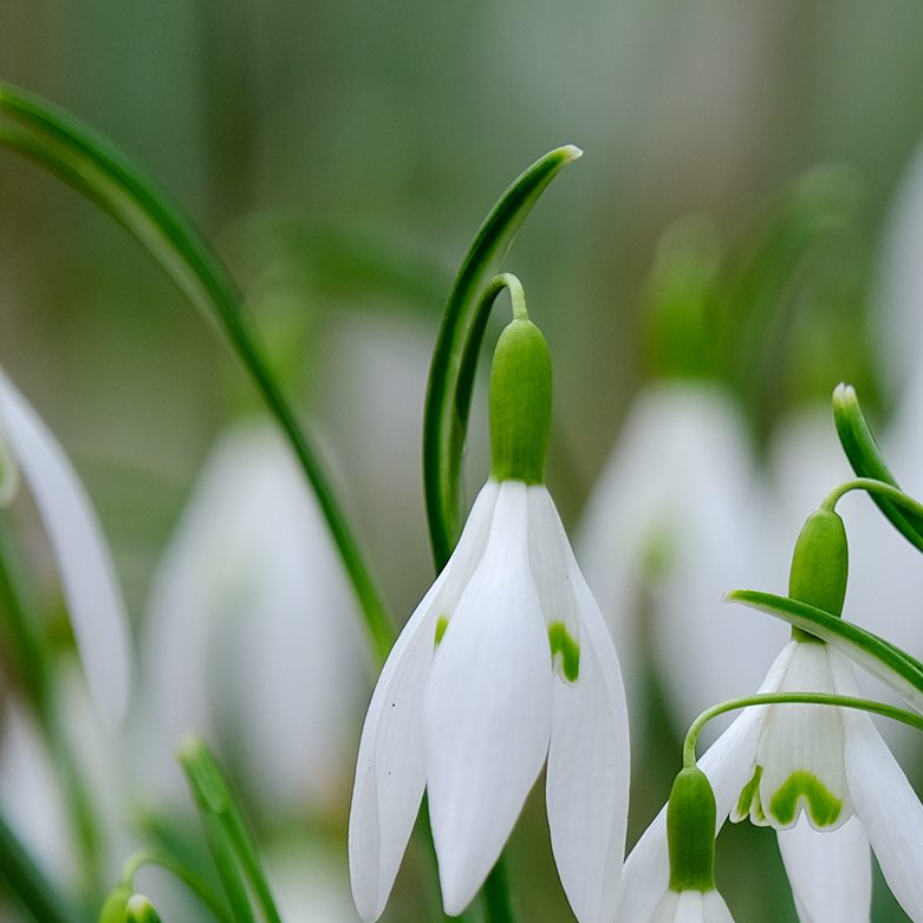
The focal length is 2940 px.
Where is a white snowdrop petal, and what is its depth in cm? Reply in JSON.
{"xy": [489, 704], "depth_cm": 15.3}
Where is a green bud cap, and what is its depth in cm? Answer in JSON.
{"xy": [521, 402], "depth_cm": 15.9}
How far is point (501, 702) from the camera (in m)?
0.152
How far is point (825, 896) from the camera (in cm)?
16.1
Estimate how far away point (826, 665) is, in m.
0.153
